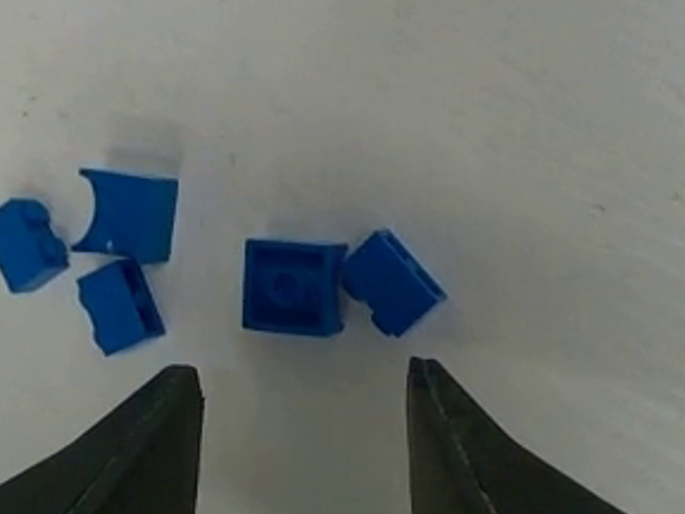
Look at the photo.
Q: Estimate the camera's range to point (479, 270).
A: 158 millimetres
Q: does point (181, 491) exceed 300 millimetres in distance from the camera
A: no
Q: How far is point (198, 172) from where the picture was taken?
A: 173 millimetres
Q: Q: distance between point (479, 270) and point (334, 193)?
A: 29 millimetres
